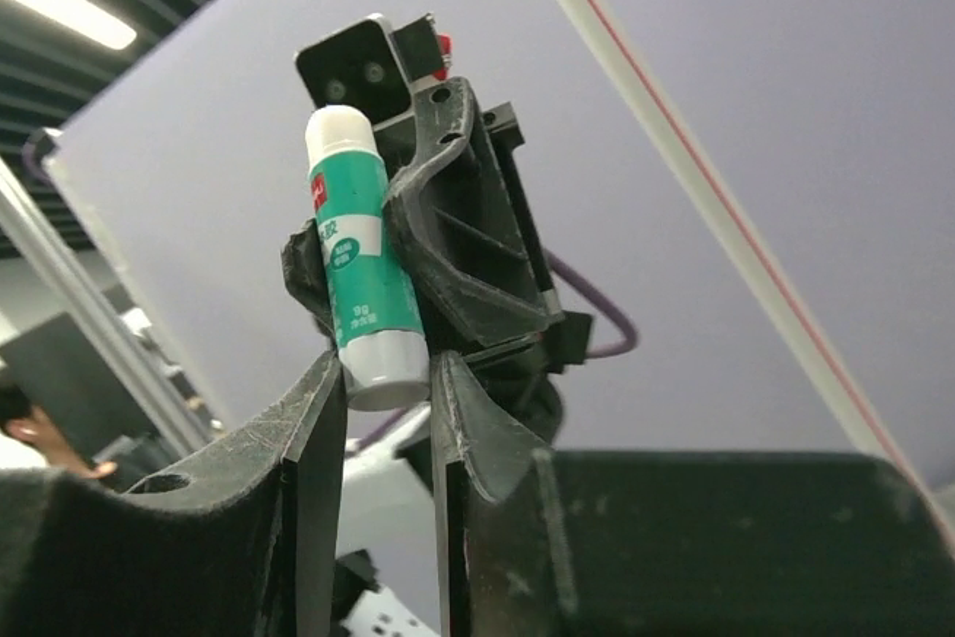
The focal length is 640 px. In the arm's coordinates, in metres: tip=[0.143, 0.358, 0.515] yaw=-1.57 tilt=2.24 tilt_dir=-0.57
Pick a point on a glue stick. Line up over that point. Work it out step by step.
Glue stick: pixel (377, 326)
Where the gripper would land: (392, 362)
Gap right in the image ≈ 0.003 m
Gap up in the image ≈ -0.013 m, ignoring height (the point only appears above the landing spot because of the viewpoint)
Image right, in the arm's axes = (cos(yaw), sin(yaw)) = (cos(-1.57), sin(-1.57)) = (0.001, -1.000)
Image up, in the arm's axes = (-sin(yaw), cos(yaw)) = (1.000, 0.001)
Move = gap right × image right + gap up × image up = 0.003 × (0.001, -1.000) + (-0.013) × (1.000, 0.001) = (-0.013, -0.003) m
Target = tip + move = (0.143, 0.358) + (-0.013, -0.003) = (0.130, 0.355) m
Distance to move = √((-0.013)² + (-0.003)²) = 0.013 m
Lined up before the move (within 0.02 m)? 0.013 < 0.02, so yes
